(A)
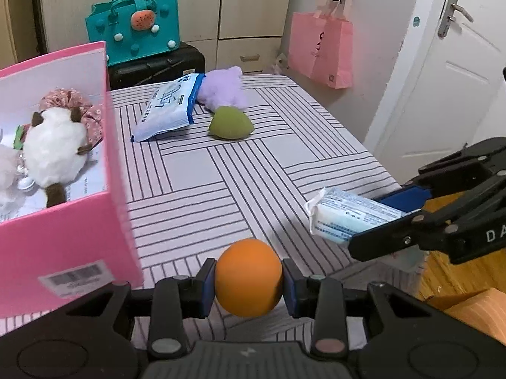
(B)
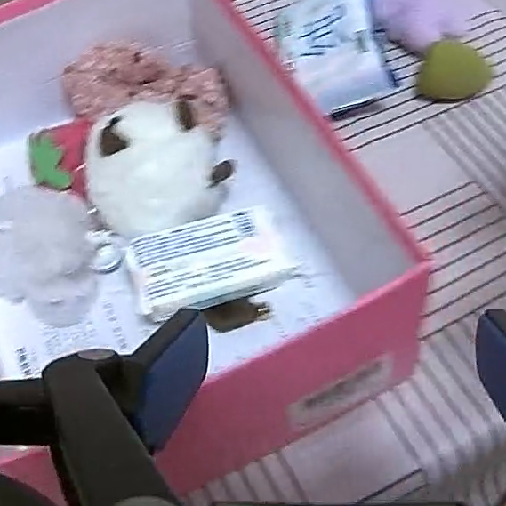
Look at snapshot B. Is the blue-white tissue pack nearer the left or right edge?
Right
